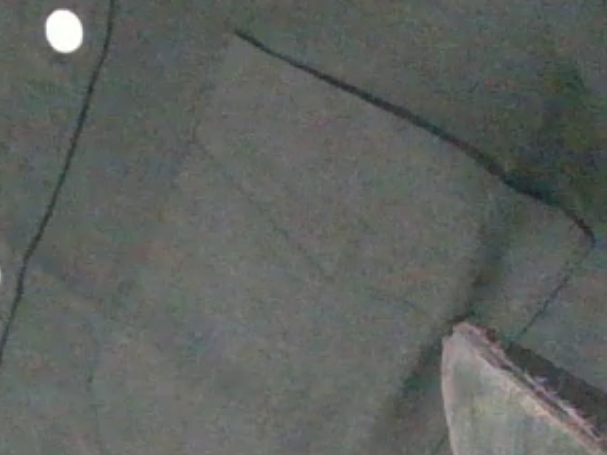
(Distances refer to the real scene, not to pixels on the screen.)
Tell me the distance between the spot at (x=136, y=132) and the spot at (x=28, y=240). No need to be exact. -> 5 centimetres.
How much distance separates the camera from the spot at (x=92, y=62)? No need to be exact. -> 26 centimetres.
distance the spot at (x=436, y=229) and the spot at (x=265, y=170)
No need to be exact. -> 5 centimetres.
Looking at this photo, what's the depth of the spot at (x=197, y=259)? No need to be exact. -> 25 centimetres.
